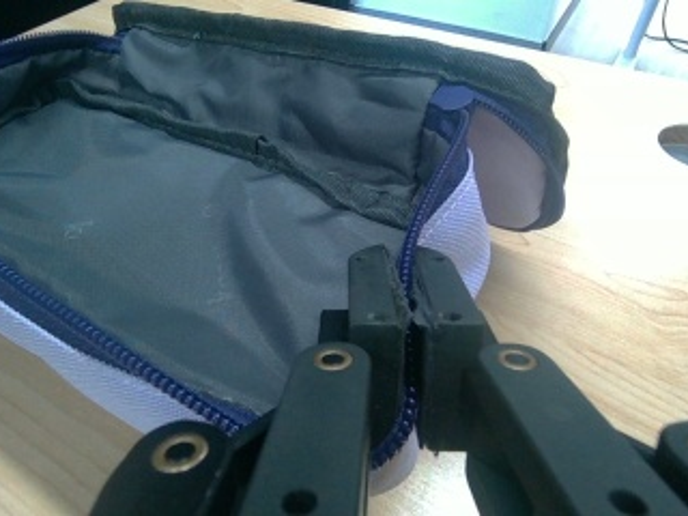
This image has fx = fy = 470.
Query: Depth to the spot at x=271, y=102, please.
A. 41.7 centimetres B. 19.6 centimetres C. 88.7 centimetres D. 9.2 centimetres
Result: B
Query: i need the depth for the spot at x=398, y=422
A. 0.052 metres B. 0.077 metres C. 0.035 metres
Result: B
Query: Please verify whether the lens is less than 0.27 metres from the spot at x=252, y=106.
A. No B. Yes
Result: B
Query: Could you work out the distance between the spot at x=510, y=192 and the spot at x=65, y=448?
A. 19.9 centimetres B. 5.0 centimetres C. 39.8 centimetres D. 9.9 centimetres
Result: A
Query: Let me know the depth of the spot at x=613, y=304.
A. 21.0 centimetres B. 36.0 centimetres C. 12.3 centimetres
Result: A
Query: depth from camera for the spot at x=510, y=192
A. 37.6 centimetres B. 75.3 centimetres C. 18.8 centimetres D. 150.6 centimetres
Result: C
